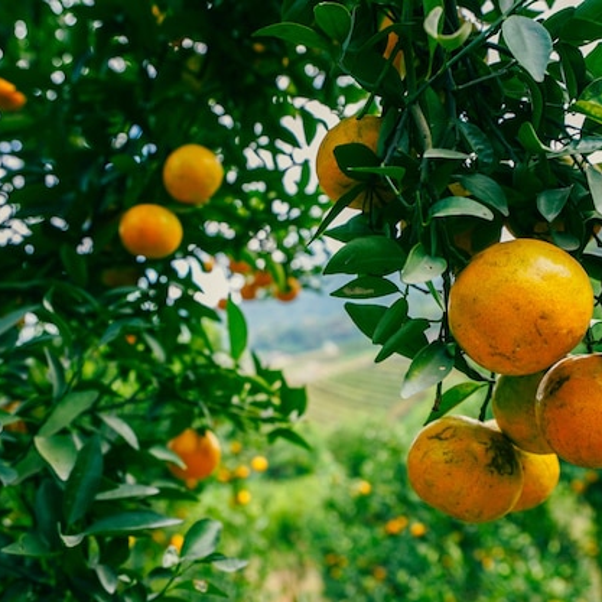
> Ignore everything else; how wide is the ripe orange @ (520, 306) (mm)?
approximately 71 mm
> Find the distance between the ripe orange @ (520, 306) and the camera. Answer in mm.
approximately 410 mm
